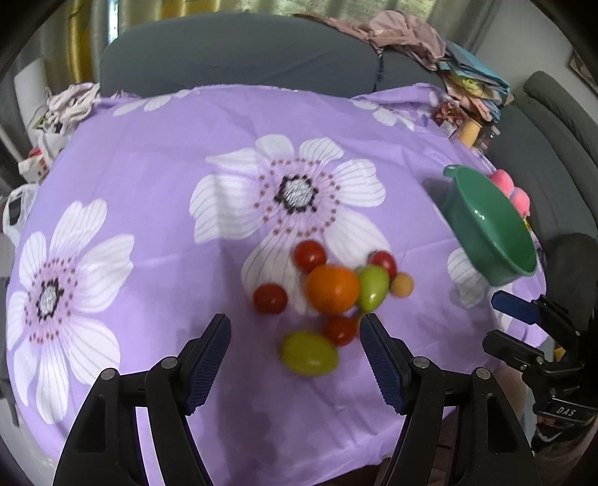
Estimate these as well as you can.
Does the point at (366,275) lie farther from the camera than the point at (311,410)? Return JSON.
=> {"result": true}
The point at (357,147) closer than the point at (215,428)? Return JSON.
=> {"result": false}
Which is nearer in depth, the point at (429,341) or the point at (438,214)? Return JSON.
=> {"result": "point at (429,341)"}
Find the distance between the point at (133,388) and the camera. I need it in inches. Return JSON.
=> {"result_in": 2.4}
